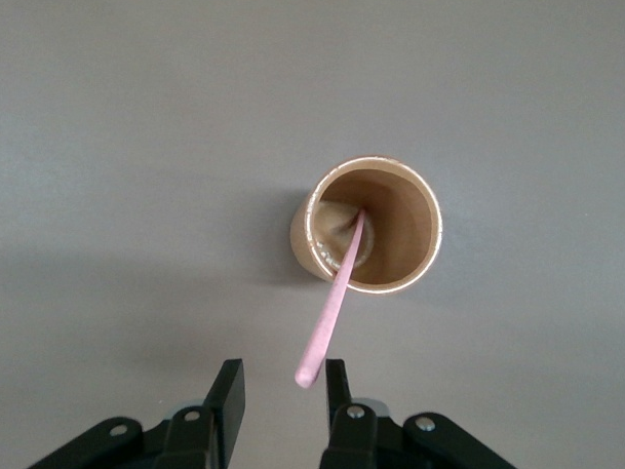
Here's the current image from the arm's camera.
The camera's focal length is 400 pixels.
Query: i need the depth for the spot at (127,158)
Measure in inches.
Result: roughly 12.9 inches
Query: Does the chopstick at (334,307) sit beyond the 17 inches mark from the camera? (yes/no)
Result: no
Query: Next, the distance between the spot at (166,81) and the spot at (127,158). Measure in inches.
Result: roughly 2.9 inches
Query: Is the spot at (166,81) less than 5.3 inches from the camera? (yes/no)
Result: no
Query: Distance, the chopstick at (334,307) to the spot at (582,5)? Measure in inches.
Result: roughly 15.2 inches
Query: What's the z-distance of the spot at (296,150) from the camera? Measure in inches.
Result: roughly 13.4 inches
